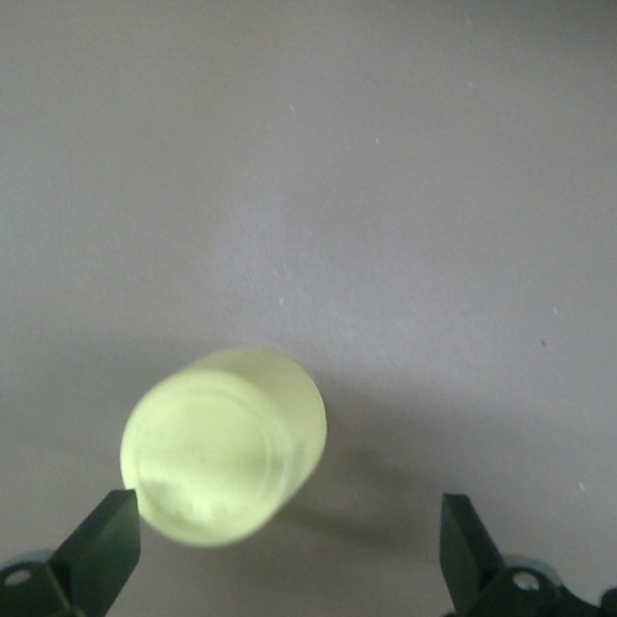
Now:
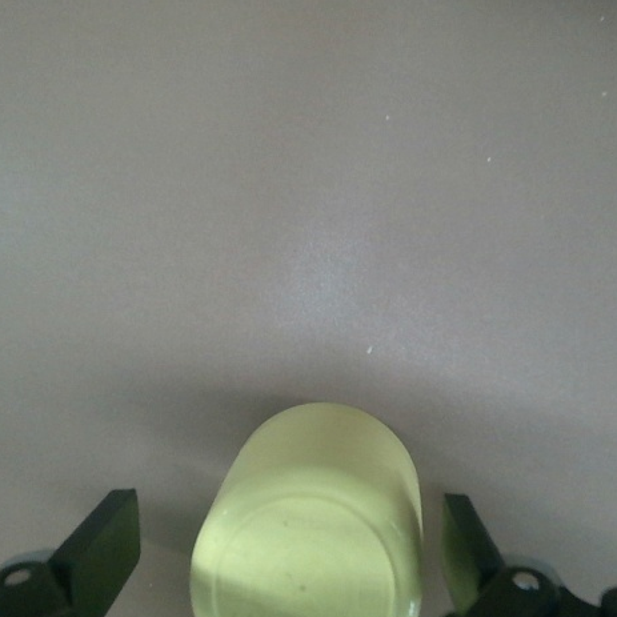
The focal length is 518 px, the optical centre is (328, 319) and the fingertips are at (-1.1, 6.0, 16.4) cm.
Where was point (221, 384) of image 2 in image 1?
[160, 335]
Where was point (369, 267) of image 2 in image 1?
[279, 232]
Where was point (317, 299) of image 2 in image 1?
[237, 260]
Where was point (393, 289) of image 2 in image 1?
[300, 249]
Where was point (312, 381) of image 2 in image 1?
[235, 330]
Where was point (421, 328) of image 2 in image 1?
[324, 281]
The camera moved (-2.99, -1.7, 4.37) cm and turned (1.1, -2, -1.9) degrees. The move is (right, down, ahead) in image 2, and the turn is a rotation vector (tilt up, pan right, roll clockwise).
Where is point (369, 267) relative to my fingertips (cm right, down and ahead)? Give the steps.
In image 1: (279, 232)
Lens distortion: small
With the camera's turn undone = (279, 232) rotated by (-1.1, 2, 1.9) degrees = (300, 241)
Parallax in x = 300 - 369 = -69 px
Pixels from centre = 300 - 328 = -28 px
Depth = (focal length * move right - pixels from centre * move ahead) / parallax = (518 * (-2.99) - (-28) * 4.37) / (-69) = (-1548.82 - (-122.36)) / (-69) = -1426.46 / (-69) = 20.7 cm
Right of the camera = (x - centre x) * depth / focal length = (369 - 328) * 20.7 / 518 = 1.6 cm
Down from the camera = (y - centre y) * depth / focal length = (267 - 319) * 20.7 / 518 = -2.1 cm
From the fingertips = (right, down, depth) - fingertips = (1.6, -2.1, 20.7) - (-1.1, 6.0, 16.4) = (2.7, -8.1, 4.3) cm
Would the fingertips close on that exact spot? no
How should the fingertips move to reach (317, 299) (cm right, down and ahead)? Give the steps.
In image 1: (237, 260)
Lens distortion: small
With the camera's turn undone = (237, 260) rotated by (-1.1, 2, 1.9) degrees = (258, 268)
Parallax in x = 258 - 317 = -59 px
Pixels from centre = 258 - 328 = -70 px
Depth = (focal length * move right - pixels from centre * move ahead) / parallax = (518 * (-2.99) - (-70) * 4.37) / (-59) = (-1548.82 - (-305.9)) / (-59) = -1242.92 / (-59) = 21.1 cm
Right of the camera = (x - centre x) * depth / focal length = (317 - 328) * 21.1 / 518 = -0.4 cm
Down from the camera = (y - centre y) * depth / focal length = (299 - 319) * 21.1 / 518 = -0.8 cm
From the fingertips = (right, down, depth) - fingertips = (-0.4, -0.8, 21.1) - (-1.1, 6.0, 16.4) = (0.7, -6.8, 4.7) cm
Would the fingertips close on that exact spot? no
